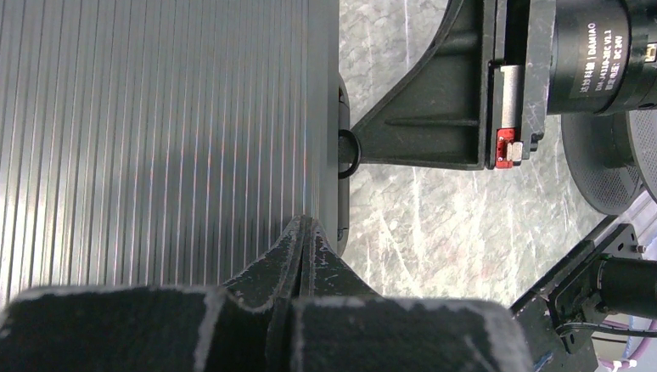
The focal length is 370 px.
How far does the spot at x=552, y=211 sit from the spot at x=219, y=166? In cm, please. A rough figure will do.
40 cm

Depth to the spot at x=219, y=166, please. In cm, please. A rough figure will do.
14 cm

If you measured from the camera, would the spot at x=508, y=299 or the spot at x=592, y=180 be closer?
The spot at x=508, y=299

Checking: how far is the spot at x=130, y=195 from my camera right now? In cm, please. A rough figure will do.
12 cm

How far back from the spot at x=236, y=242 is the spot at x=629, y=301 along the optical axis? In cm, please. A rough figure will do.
25 cm

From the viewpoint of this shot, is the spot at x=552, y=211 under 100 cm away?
Yes

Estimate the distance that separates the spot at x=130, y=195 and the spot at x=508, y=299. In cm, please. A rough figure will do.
36 cm

